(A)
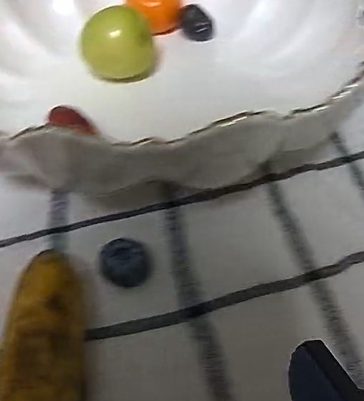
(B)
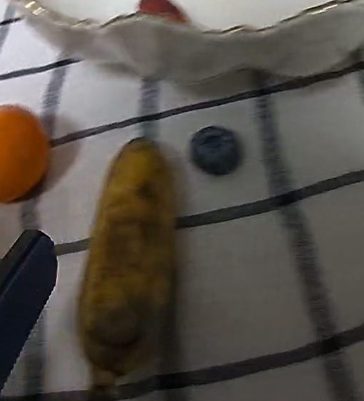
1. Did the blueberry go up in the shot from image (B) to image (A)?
no
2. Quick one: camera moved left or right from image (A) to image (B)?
left
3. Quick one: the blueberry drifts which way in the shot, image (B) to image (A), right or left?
left
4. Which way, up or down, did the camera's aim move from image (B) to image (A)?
up
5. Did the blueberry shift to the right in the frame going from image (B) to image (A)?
no
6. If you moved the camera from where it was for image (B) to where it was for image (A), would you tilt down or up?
up
